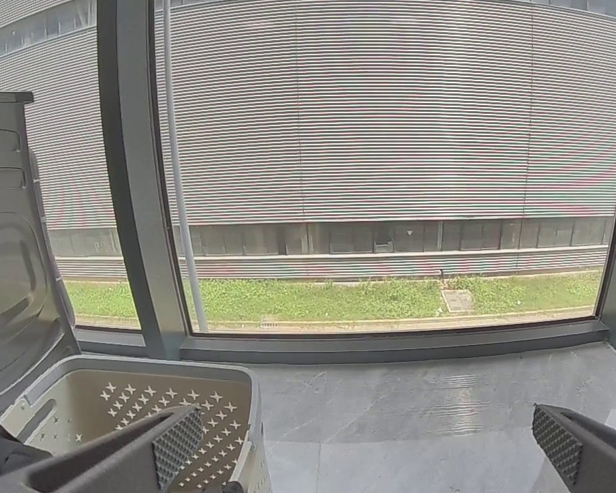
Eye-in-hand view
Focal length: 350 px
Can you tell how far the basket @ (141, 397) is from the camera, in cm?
It's about 56.6 centimeters away.

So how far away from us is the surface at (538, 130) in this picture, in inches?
Its depth is about 32.8 inches.

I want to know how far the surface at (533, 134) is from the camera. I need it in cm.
Roughly 84.0 centimeters from the viewpoint.

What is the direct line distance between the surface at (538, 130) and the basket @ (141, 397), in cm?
That's roughly 112.9 centimeters.

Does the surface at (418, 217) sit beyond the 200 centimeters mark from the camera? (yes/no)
no

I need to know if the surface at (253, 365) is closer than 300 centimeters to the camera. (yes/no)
yes

